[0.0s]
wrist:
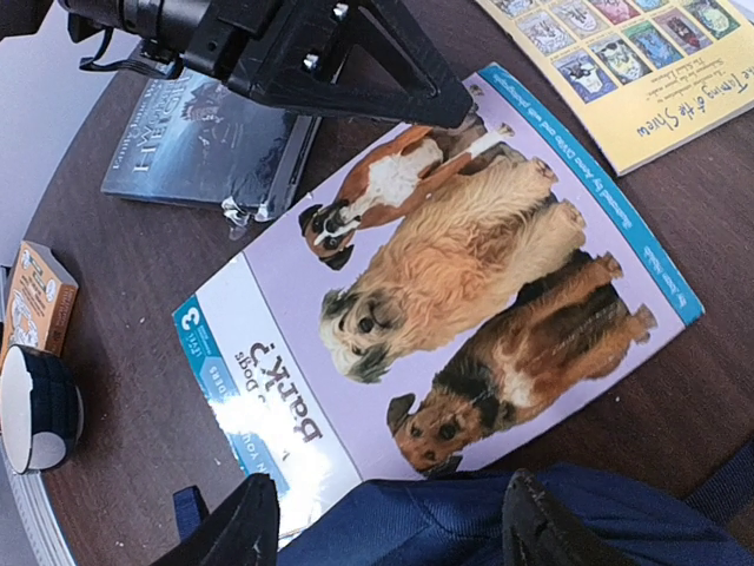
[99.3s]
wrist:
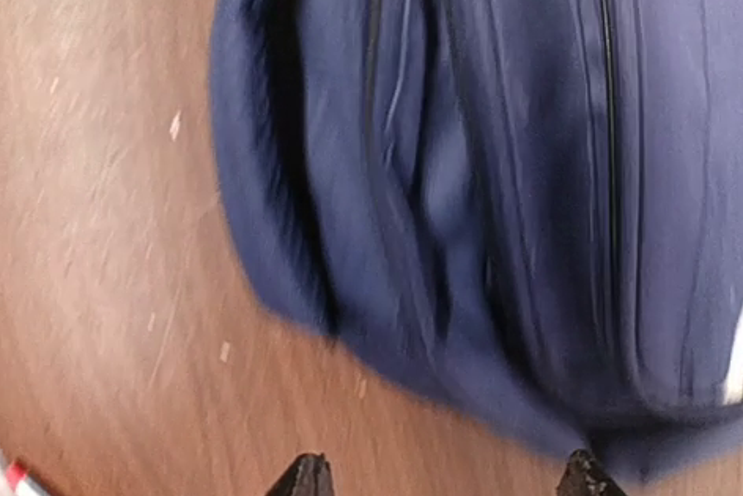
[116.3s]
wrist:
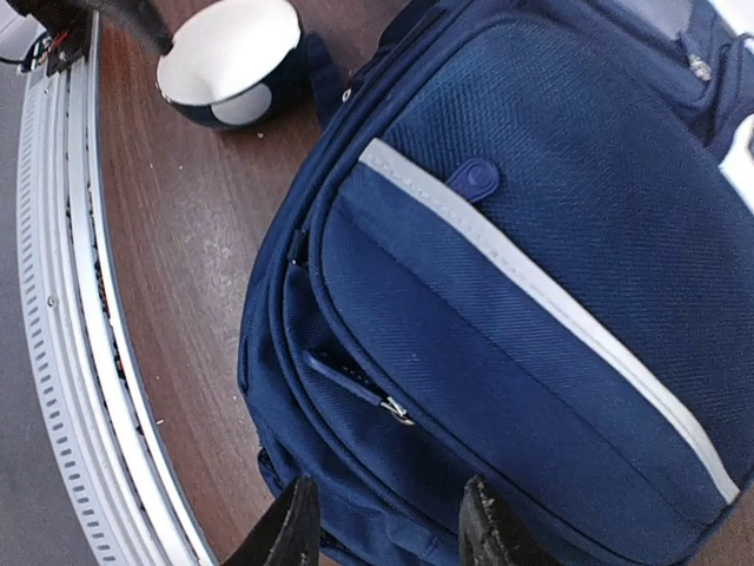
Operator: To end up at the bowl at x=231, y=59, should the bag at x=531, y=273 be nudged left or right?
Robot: left
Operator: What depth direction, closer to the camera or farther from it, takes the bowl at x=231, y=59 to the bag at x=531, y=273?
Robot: closer
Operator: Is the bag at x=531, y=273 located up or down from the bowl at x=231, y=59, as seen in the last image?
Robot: down
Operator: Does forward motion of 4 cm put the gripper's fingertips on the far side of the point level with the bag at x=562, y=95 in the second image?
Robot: nope
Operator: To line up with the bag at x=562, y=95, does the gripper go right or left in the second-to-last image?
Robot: right
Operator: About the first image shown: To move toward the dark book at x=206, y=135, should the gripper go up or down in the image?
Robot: up
